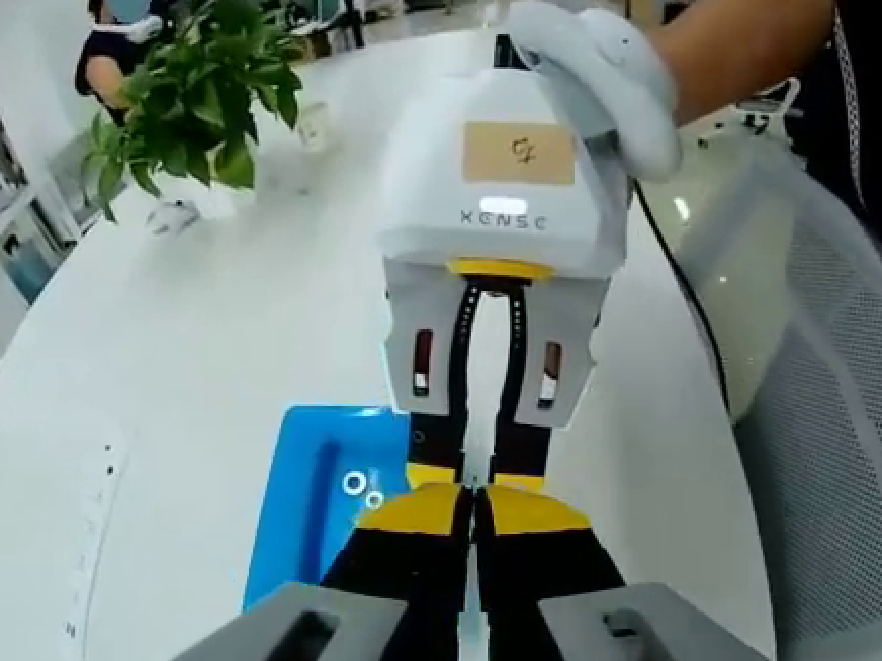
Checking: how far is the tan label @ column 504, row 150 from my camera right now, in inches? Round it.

4 inches

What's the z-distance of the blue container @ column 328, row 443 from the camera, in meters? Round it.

0.31 meters

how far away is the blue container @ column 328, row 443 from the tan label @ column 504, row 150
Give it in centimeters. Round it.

29 centimeters

